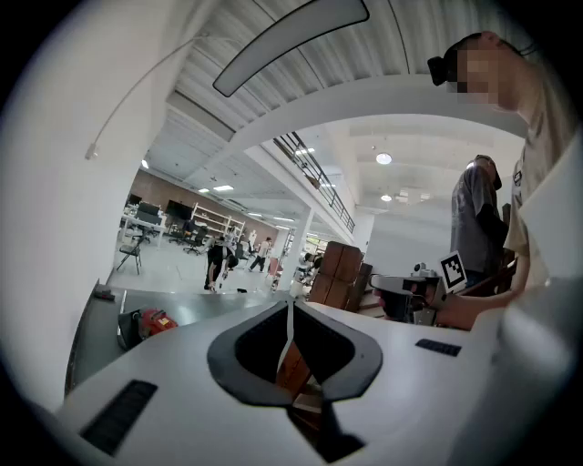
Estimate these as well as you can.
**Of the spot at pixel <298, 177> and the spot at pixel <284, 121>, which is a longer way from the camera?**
The spot at pixel <298, 177>

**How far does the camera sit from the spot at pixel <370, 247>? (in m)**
1.82 meters

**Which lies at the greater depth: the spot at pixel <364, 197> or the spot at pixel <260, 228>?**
The spot at pixel <364, 197>

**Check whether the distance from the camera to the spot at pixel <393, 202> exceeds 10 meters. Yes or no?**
No

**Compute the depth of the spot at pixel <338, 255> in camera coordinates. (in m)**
0.59 meters

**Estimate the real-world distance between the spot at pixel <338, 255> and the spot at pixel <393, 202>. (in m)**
8.32 meters

